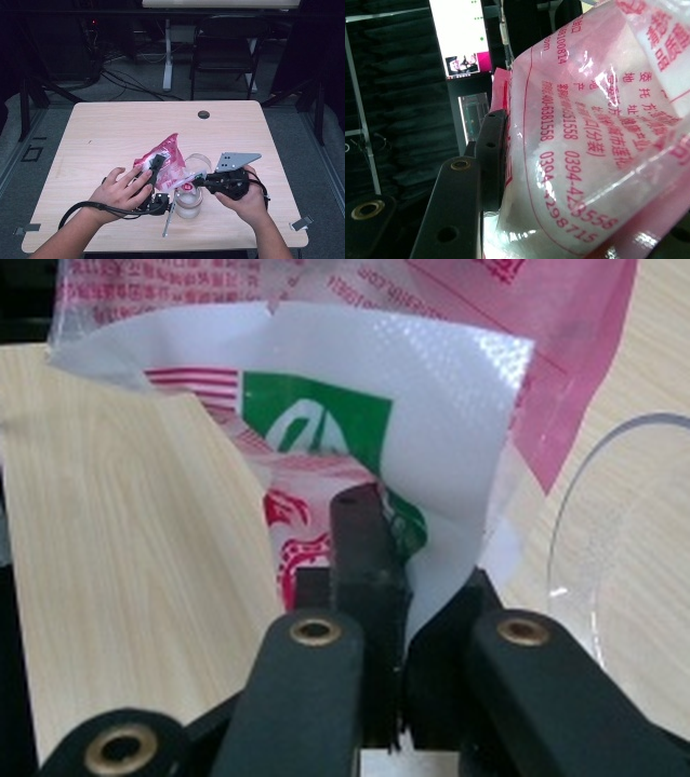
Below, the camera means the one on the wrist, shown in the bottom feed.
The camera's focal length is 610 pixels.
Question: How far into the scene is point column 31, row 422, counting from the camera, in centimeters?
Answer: approx. 41.2 centimeters

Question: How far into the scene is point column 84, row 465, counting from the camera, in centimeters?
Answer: approx. 38.2 centimeters

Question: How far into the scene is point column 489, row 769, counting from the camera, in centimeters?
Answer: approx. 7.3 centimeters

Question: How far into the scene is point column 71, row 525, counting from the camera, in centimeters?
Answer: approx. 34.8 centimeters

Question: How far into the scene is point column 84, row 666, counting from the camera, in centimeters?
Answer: approx. 28.9 centimeters

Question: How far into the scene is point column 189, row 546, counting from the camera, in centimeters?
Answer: approx. 33.5 centimeters

